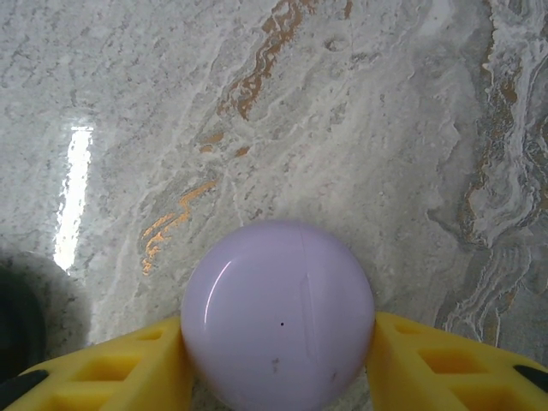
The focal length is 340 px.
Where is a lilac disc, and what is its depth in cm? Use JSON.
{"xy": [278, 310], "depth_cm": 7.9}
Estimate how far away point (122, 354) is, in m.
0.071
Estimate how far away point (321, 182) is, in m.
0.103
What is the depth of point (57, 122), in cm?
9.7
